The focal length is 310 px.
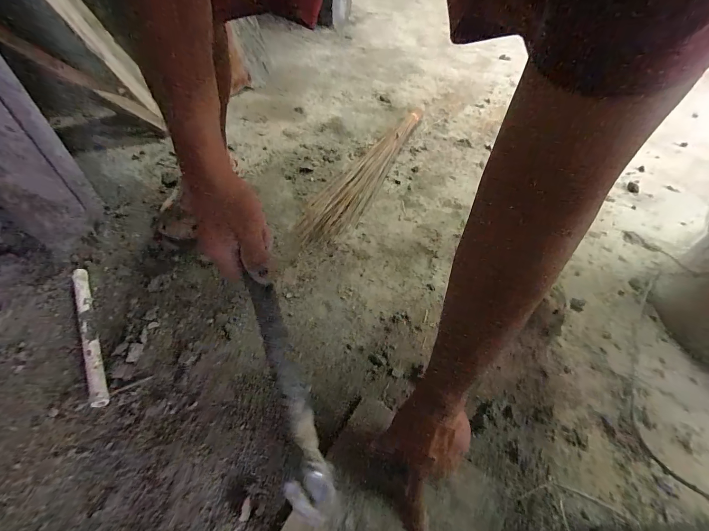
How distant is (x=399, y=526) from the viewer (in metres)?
0.374

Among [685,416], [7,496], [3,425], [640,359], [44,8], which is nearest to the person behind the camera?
[7,496]

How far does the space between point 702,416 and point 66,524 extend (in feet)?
2.989

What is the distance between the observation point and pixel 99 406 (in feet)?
1.494

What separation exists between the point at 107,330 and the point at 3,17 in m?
0.747

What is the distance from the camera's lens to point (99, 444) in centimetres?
43.4

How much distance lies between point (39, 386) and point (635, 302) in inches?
41.74

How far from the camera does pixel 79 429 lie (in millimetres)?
446

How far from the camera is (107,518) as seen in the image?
15.09 inches

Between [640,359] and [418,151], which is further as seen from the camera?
[418,151]

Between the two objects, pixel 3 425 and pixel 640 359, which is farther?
pixel 640 359

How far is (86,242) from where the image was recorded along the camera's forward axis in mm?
628

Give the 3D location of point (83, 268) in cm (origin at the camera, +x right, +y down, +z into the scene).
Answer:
(-52.7, 0.6, 60.9)

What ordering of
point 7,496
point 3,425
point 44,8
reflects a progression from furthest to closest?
point 44,8
point 3,425
point 7,496

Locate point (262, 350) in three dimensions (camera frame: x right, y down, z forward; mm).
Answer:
(-155, 144, 528)

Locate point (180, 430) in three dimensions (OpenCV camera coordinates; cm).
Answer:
(-24.8, 23.5, 44.6)

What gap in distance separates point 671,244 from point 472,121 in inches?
26.95

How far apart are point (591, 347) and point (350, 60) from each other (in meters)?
1.554

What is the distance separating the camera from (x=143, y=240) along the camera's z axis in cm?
70.1

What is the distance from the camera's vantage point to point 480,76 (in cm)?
145.2

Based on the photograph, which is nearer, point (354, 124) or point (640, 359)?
point (640, 359)

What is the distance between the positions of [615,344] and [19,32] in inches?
55.30

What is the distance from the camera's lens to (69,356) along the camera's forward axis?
0.507 metres
